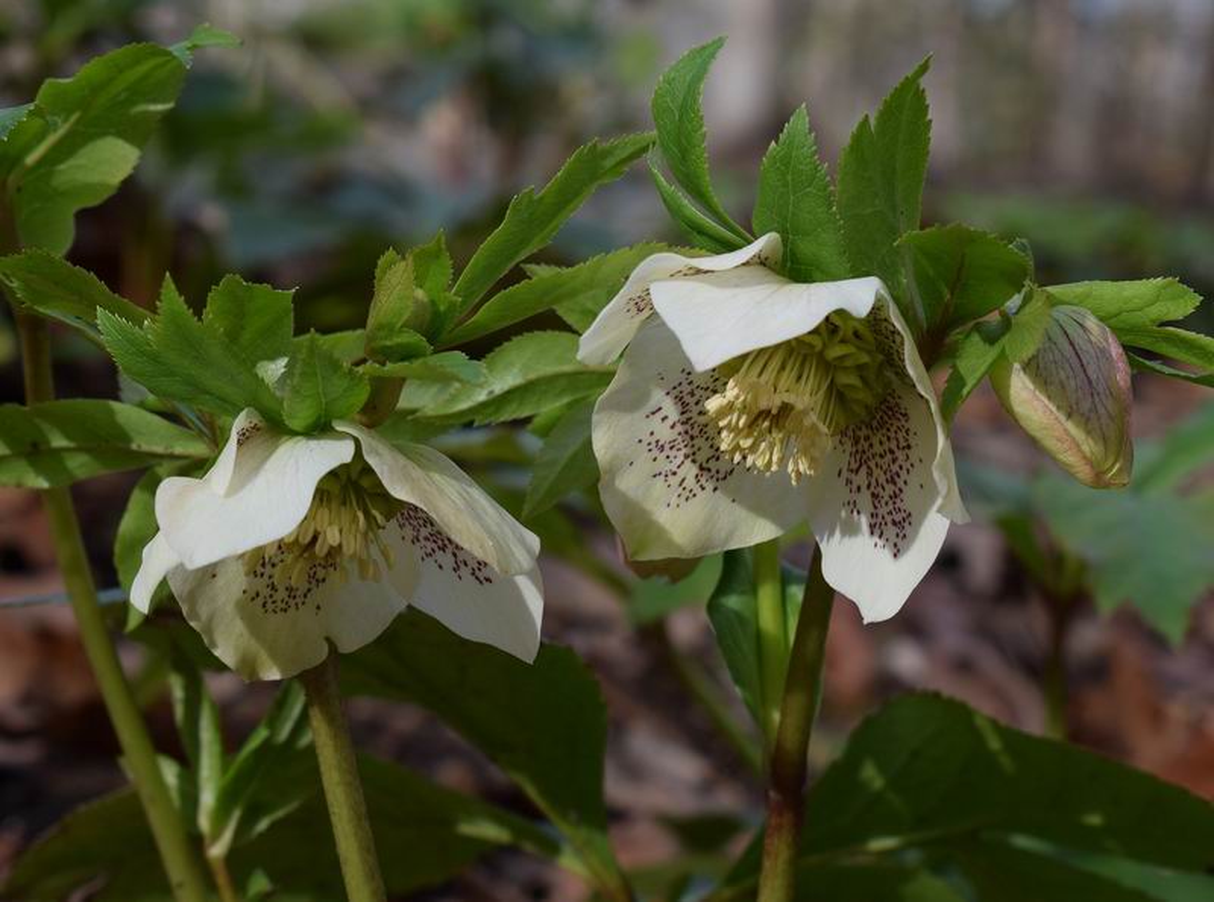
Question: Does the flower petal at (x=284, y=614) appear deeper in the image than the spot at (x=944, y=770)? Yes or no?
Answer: no

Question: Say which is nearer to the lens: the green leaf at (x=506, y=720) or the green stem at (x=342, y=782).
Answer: the green stem

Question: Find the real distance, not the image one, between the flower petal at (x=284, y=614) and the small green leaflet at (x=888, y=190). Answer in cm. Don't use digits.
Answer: twelve centimetres

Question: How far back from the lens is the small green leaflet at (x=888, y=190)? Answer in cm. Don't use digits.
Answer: thirty-four centimetres

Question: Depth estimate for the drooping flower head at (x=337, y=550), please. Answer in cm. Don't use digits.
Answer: thirty-five centimetres

